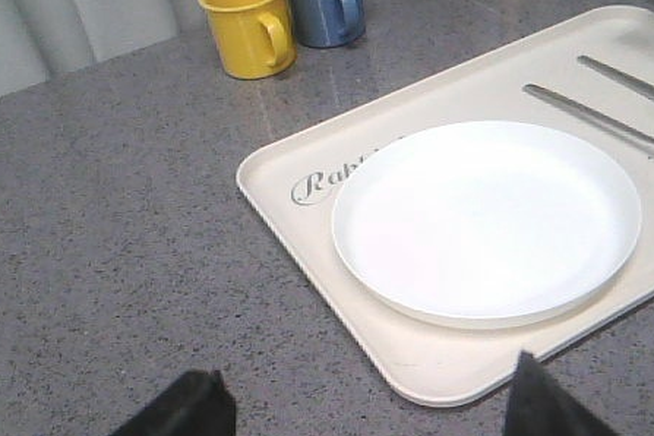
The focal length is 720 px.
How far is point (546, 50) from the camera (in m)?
0.595
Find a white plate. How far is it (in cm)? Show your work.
Position in the image: (479, 226)
Opposite edges: (332, 225), (640, 225)
Size in the image = 640 - 332 = 308 px
Real size: about 18.1 cm
Distance from the camera = focal length * real size / size in the image = 720 * 18.1 / 308 = 42.3 cm
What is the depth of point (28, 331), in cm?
43.3
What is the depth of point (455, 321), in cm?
37.9
